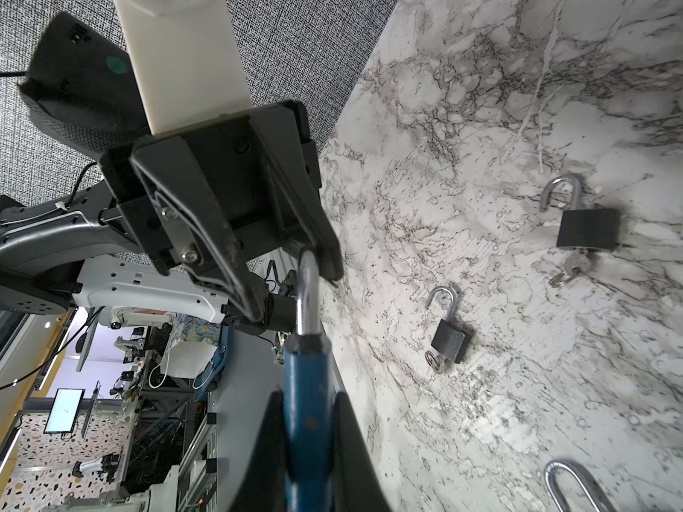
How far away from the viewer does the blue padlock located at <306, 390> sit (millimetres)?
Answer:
71
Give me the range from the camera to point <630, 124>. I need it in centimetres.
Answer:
23.0
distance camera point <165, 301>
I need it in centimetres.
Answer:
39.9
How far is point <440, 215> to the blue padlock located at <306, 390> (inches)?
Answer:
12.3
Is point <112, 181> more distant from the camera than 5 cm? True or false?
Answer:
True
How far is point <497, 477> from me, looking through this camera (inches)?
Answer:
9.6
